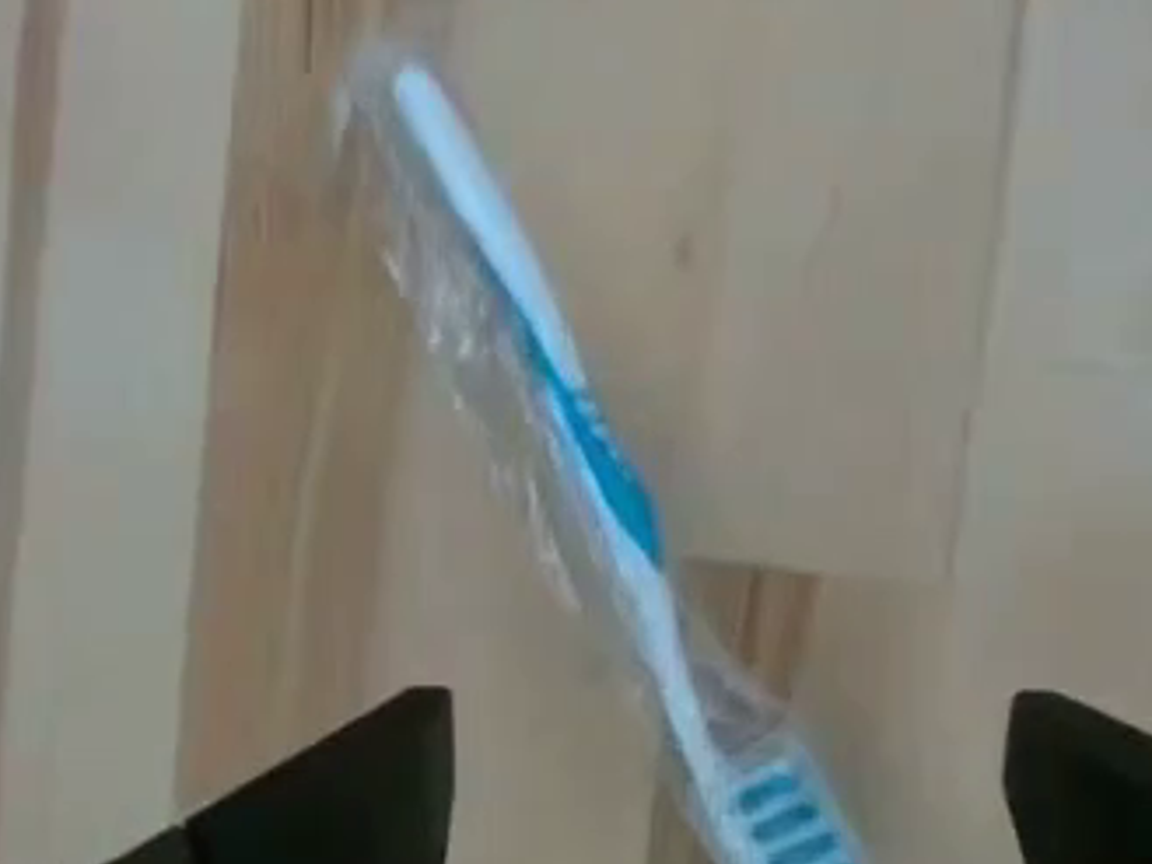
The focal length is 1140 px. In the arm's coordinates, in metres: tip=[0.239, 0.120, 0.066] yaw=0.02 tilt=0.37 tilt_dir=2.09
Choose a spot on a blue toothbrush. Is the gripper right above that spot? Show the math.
Blue toothbrush: at (607, 505)
Where the gripper would land: (780, 636)
Gap right in the picture ≈ -0.028 m
Gap up in the picture ≈ 0.022 m
Picture right, in the arm's axes = (cos(yaw), sin(yaw)) = (cos(0.02), sin(0.02)) = (1.000, 0.020)
Picture up, in the arm's axes = (-sin(yaw), cos(yaw)) = (-0.020, 1.000)
Move = gap right * picture right + gap up * picture up = -0.028 * (1.000, 0.020) + 0.022 * (-0.020, 1.000) = (-0.028, 0.021) m
Goal = tip + move = (0.239, 0.120) + (-0.028, 0.021) = (0.211, 0.141) m
Length of the move = sqrt((-0.028)^2 + 0.021^2) = 0.035 m
Lined up (within 0.02 m)? 0.035 >= 0.02, so no
